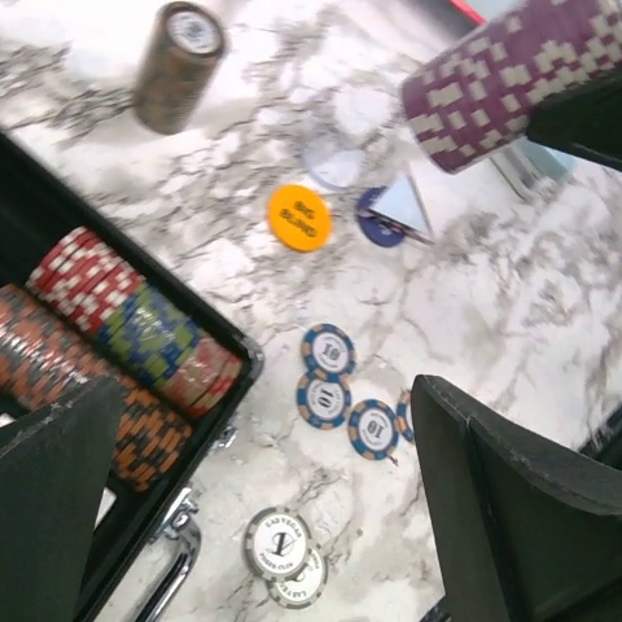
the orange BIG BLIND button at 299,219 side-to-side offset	right by 1.2 cm
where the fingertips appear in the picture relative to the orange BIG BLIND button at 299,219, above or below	below
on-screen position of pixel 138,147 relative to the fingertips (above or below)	above
